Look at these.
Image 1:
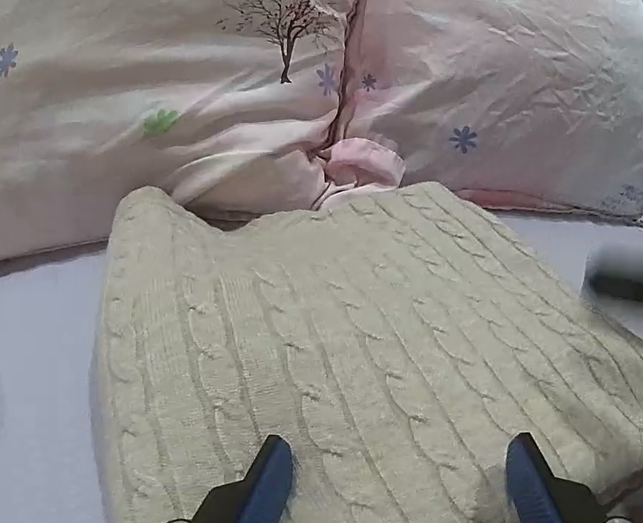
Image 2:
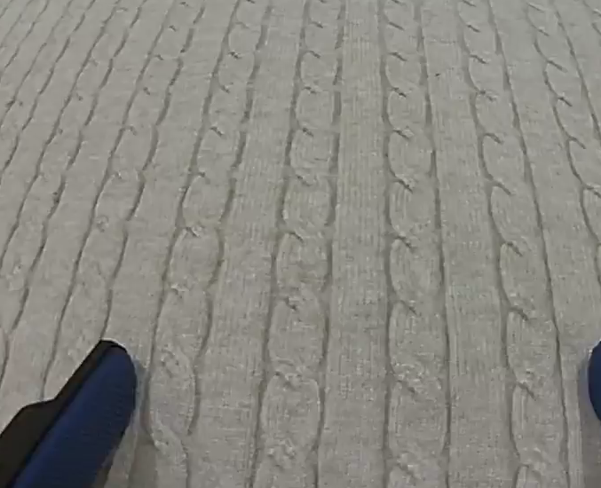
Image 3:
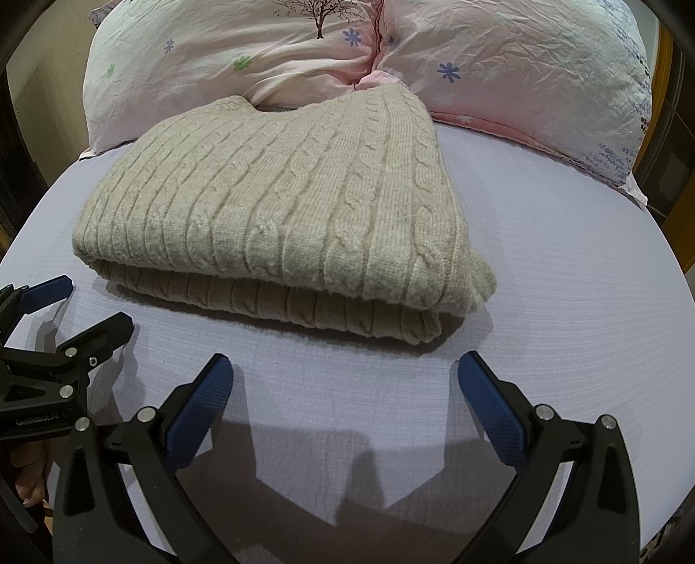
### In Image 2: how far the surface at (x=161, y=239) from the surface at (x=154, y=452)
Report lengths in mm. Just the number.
53

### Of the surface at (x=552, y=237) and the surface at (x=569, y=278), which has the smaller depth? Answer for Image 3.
surface at (x=569, y=278)

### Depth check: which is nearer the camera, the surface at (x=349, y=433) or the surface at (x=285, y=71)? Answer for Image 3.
surface at (x=349, y=433)

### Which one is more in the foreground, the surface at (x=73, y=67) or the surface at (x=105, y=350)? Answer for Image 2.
surface at (x=105, y=350)

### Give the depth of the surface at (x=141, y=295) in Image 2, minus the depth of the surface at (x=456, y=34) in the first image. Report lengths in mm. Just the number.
-158

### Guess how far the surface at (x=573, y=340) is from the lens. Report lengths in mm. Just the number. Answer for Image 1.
153

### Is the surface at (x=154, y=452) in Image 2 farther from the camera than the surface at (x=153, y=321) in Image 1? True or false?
False.

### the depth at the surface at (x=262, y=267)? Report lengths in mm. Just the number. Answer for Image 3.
97

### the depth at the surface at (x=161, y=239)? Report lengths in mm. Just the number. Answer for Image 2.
135

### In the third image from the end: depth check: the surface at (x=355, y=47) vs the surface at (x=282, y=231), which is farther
surface at (x=355, y=47)

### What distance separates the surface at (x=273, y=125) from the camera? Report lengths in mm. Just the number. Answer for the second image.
153

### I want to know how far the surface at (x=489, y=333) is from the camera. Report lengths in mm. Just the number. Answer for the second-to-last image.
112

